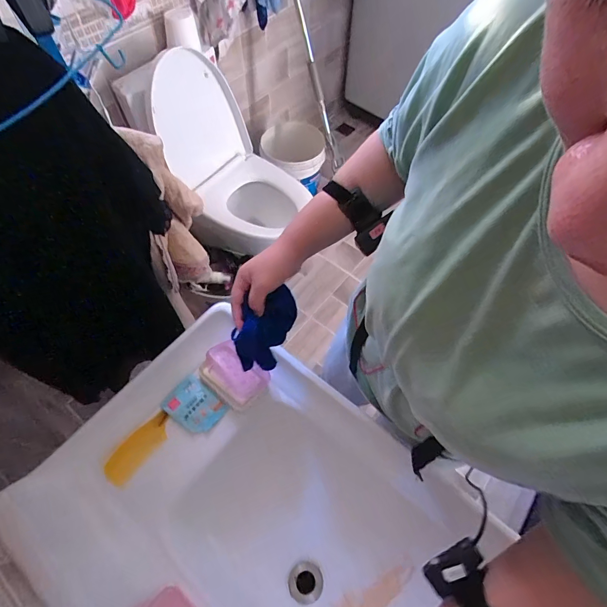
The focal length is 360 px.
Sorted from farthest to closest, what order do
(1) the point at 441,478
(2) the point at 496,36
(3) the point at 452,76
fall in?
1. (1) the point at 441,478
2. (3) the point at 452,76
3. (2) the point at 496,36

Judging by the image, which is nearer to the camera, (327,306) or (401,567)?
(401,567)

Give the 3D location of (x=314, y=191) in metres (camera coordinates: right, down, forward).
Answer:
(0.058, -0.566, 1.820)

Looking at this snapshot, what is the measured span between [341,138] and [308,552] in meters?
2.358

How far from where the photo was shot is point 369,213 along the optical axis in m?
0.500

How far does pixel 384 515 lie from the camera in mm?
657

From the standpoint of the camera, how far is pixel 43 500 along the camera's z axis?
52.8 centimetres

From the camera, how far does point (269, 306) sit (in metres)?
0.534

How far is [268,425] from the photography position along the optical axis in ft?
2.152

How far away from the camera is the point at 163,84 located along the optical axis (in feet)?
3.998

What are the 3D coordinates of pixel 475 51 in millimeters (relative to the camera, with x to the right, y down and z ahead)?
(117, -171, 244)

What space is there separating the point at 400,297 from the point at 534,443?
0.151 m

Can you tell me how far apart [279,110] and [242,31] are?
0.458 metres

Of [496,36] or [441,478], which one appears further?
[441,478]

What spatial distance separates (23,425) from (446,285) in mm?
1053

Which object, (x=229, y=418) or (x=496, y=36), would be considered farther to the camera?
(x=229, y=418)

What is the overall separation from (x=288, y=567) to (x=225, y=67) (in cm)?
177.7

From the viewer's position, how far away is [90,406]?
3.330 ft

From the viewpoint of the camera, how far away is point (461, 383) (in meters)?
0.302

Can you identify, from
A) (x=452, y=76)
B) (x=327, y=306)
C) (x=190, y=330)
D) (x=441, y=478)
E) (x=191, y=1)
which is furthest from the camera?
(x=327, y=306)

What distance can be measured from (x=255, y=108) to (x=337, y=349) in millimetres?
1480

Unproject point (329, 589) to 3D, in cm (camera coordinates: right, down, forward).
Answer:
(4.5, 50.1, 62.8)

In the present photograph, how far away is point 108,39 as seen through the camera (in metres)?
1.092
